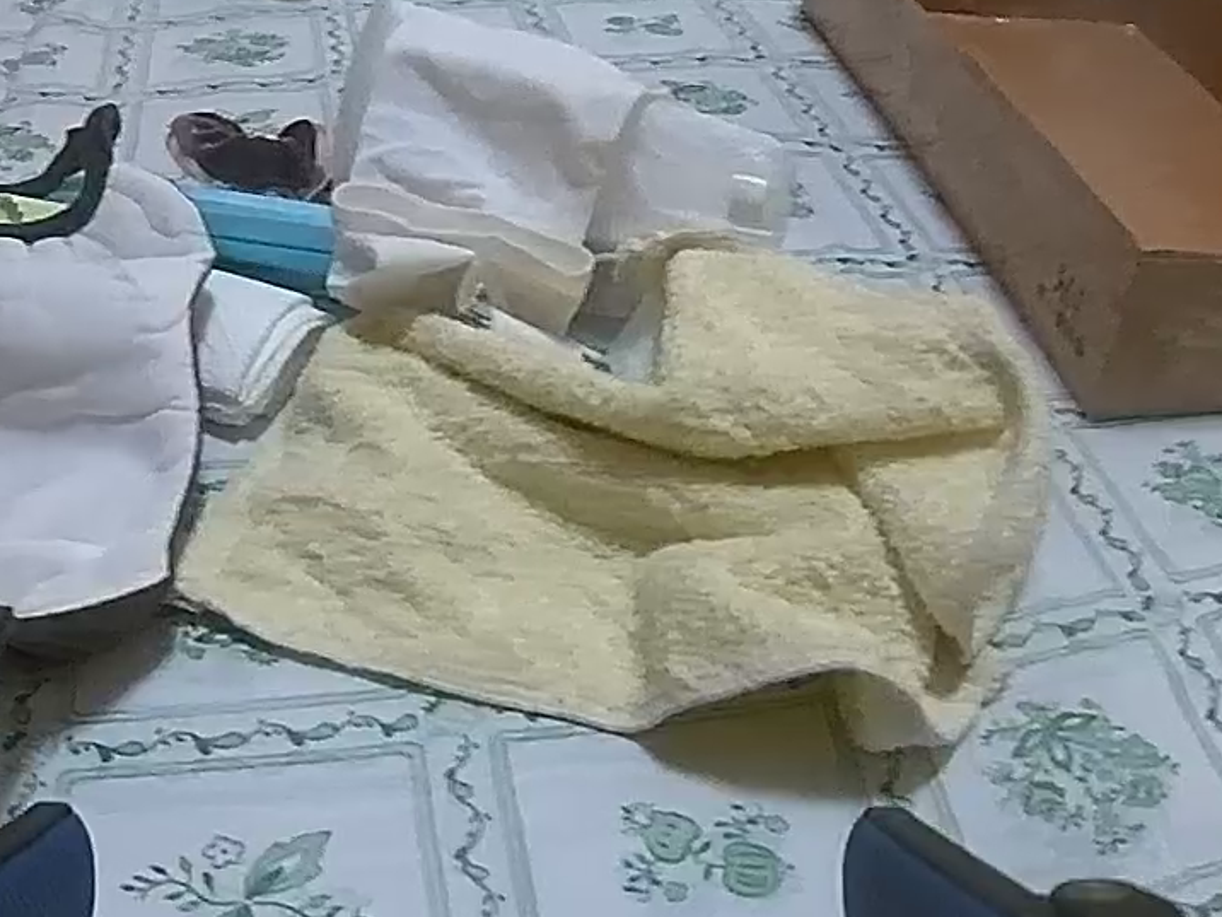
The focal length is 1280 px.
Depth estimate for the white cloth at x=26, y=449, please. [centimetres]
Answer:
About 34.1 centimetres.
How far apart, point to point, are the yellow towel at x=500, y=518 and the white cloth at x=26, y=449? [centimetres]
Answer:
About 13.4 centimetres.
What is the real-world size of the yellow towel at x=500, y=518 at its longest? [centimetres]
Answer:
About 20.0 centimetres.
